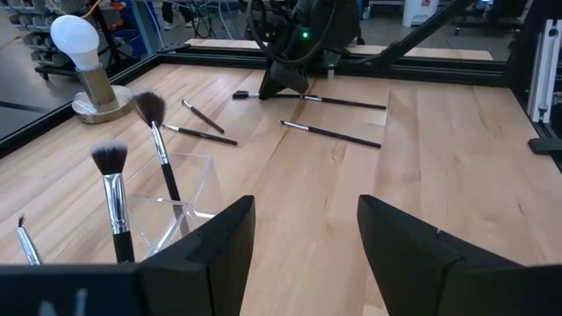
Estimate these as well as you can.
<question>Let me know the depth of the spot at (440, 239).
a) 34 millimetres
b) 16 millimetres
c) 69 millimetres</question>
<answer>c)</answer>
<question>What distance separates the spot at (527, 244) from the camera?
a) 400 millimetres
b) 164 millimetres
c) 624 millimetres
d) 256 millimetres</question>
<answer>d)</answer>
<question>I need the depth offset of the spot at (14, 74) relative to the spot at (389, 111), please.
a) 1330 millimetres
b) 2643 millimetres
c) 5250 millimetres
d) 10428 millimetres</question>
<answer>b)</answer>
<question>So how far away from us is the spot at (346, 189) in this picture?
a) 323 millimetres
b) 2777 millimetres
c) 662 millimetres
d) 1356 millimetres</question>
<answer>a)</answer>
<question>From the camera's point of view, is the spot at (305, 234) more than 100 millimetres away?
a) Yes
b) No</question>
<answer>a)</answer>
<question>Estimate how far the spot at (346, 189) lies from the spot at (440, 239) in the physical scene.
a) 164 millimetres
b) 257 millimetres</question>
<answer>b)</answer>
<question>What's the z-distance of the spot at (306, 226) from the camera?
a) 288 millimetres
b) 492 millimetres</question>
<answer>a)</answer>
